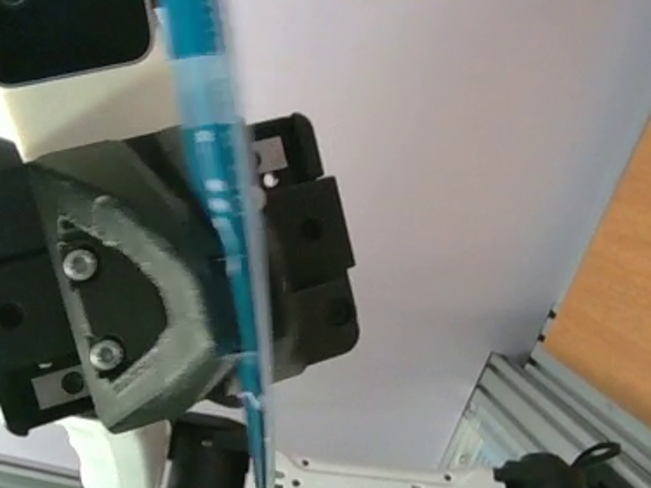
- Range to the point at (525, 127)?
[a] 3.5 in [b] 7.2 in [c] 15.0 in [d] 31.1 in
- d
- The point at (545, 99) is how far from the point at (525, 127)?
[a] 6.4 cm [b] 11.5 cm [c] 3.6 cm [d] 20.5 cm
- c
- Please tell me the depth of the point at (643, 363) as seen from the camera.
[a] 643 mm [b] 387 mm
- a
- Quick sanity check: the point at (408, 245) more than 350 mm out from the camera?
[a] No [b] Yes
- b
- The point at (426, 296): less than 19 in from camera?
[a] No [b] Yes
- a
